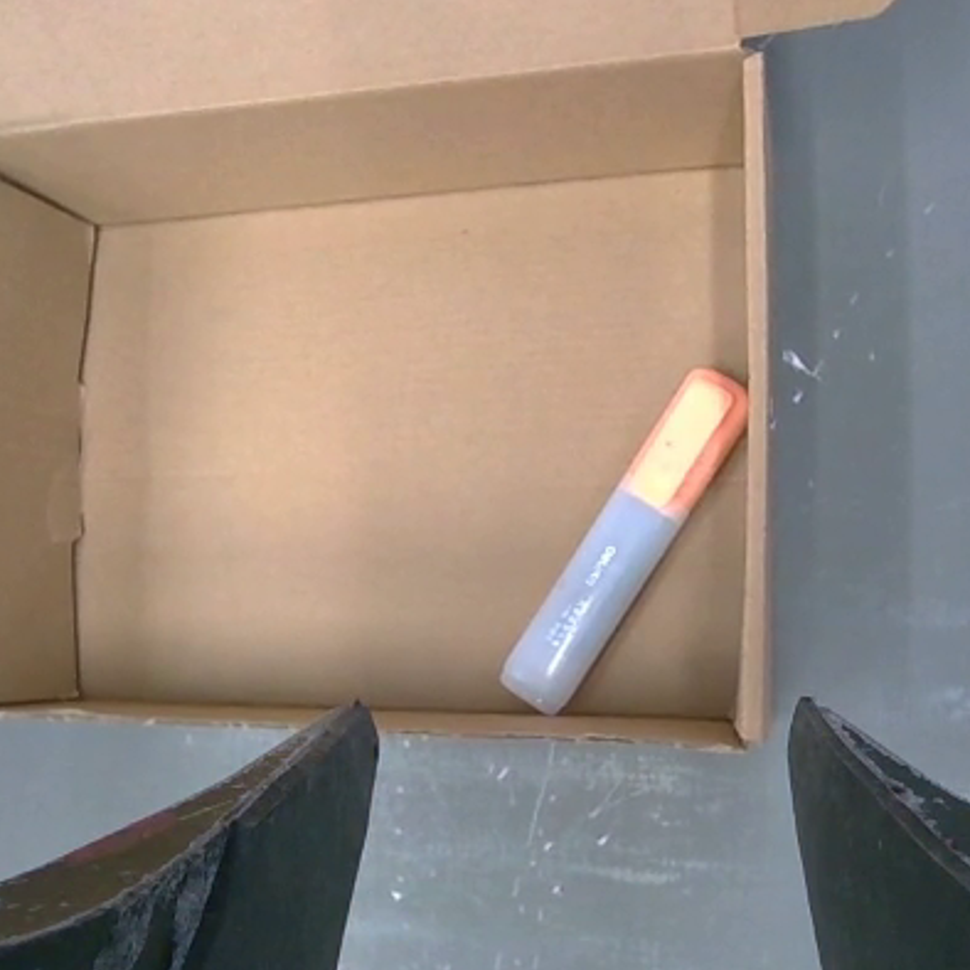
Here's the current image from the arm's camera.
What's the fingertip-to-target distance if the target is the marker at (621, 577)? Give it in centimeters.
14.8 cm
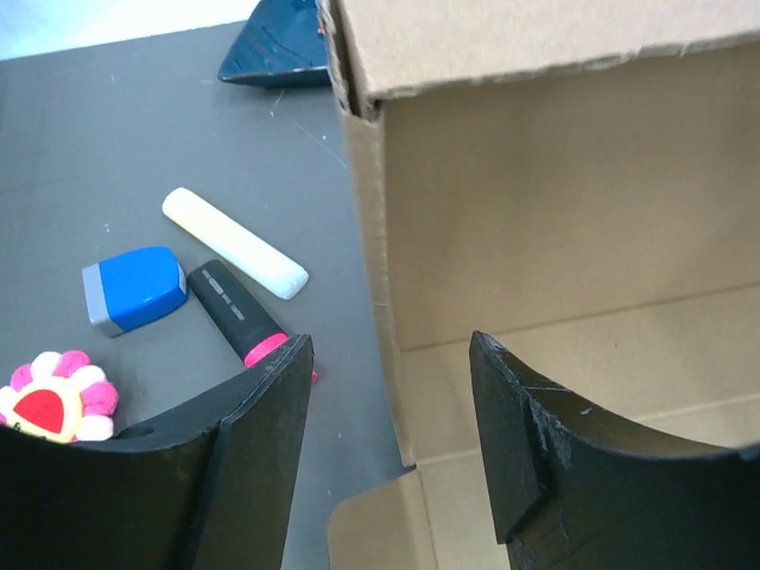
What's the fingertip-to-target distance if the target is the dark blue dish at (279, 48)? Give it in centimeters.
35.2 cm
